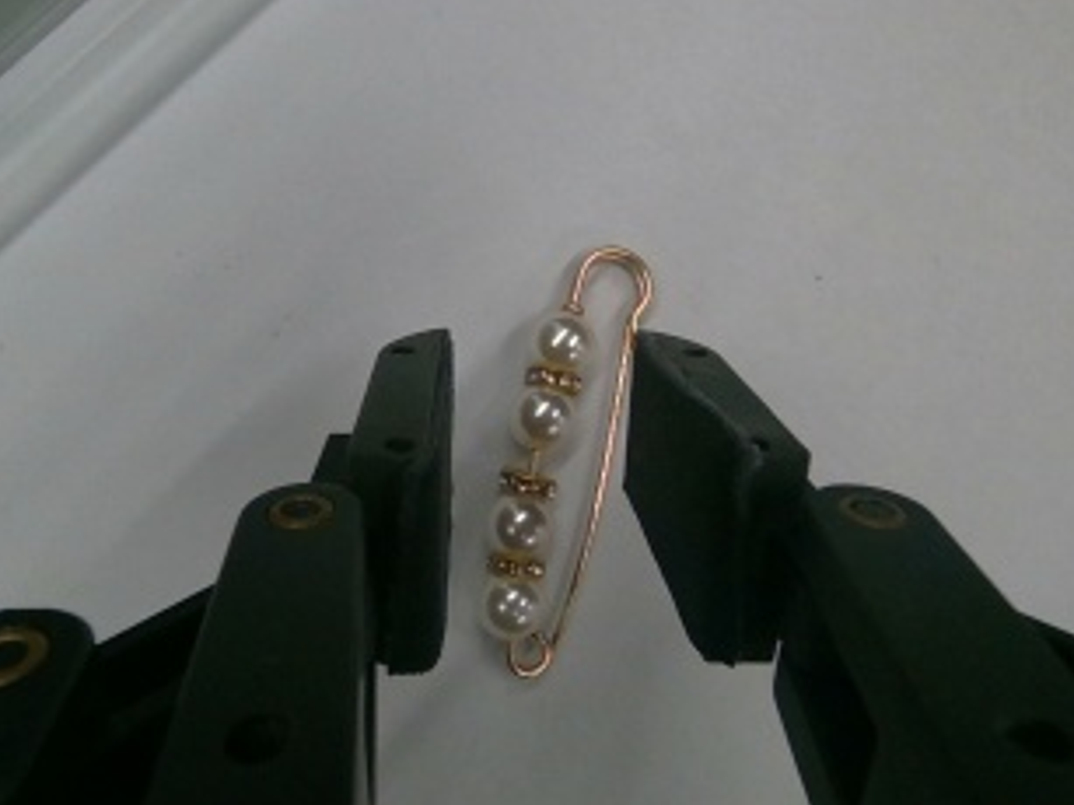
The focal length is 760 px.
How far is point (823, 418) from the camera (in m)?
0.143
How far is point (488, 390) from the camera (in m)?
0.138
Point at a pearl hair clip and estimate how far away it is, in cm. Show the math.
Pixel: (512, 607)
Edge pixels: (510, 667), (609, 245)
Apparent span = √((609 − 510)² + (667 − 245)²) = 433 px
Physical span ≈ 7.8 cm
Distance = focal length × physical span / apparent span = 760 × 7.8 / 433 = 13.7 cm
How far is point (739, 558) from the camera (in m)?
0.078
